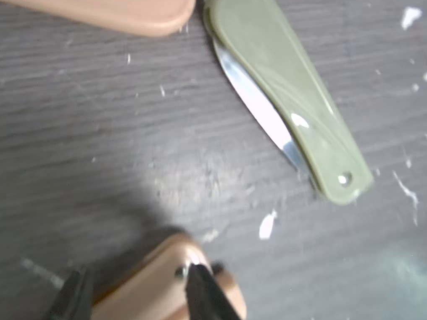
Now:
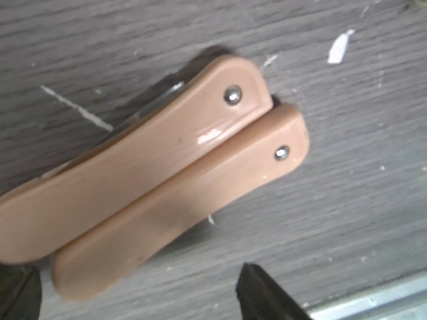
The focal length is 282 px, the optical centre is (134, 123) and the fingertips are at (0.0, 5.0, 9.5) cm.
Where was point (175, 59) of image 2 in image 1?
[137, 236]
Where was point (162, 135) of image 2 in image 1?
[122, 305]
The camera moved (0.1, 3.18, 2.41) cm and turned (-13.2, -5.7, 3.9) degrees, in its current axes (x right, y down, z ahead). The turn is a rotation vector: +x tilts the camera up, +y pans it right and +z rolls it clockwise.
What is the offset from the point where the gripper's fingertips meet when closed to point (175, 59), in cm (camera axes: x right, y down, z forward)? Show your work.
Same point in image 1: (137, 236)
Lens distortion: small, but non-square pixels can throw off triangulation
Depth ≈ 8.5 cm
Right of the camera = (x - centre x) * depth / focal length = (175 - 134) * 8.5 / 282 = 1.2 cm
Down from the camera = (y - centre y) * depth / focal length = (59 - 123) * 8.5 / 282 = -1.9 cm
Offset = (right, down, depth) - fingertips = (1.2, -1.9, 8.5) - (0.0, 5.0, 9.5) = (1.2, -6.9, -1.0) cm
Between the fingers? no
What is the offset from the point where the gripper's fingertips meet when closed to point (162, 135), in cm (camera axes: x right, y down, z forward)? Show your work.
Same point in image 1: (122, 305)
Lens distortion: small, but non-square pixels can throw off triangulation
Depth ≈ 8.5 cm
Right of the camera = (x - centre x) * depth / focal length = (162 - 134) * 8.5 / 282 = 0.8 cm
Down from the camera = (y - centre y) * depth / focal length = (135 - 123) * 8.5 / 282 = 0.4 cm
Offset = (right, down, depth) - fingertips = (0.8, 0.4, 8.5) - (0.0, 5.0, 9.5) = (0.8, -4.6, -1.0) cm
Between the fingers? no
